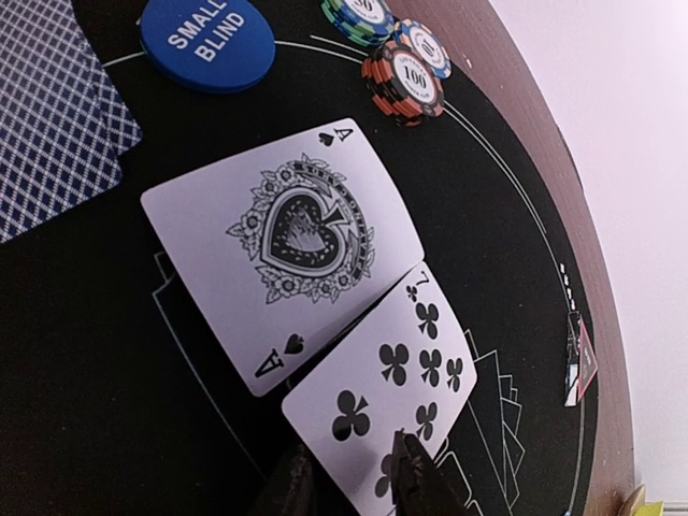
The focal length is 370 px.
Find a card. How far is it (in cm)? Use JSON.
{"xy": [287, 235], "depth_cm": 10.5}
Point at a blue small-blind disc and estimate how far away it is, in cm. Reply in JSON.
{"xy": [213, 45], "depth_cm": 9.8}
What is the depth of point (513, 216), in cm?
20.4
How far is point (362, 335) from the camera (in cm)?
11.0
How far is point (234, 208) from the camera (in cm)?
9.6
